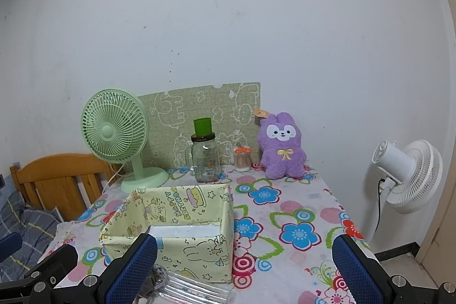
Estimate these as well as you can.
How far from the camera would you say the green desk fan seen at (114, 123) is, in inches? 18
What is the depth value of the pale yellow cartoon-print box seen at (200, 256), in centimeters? 26
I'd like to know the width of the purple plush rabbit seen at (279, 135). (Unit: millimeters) 121
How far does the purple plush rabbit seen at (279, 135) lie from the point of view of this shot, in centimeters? 62
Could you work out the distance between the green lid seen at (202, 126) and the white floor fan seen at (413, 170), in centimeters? 72
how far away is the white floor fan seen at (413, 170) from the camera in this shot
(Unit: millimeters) 556
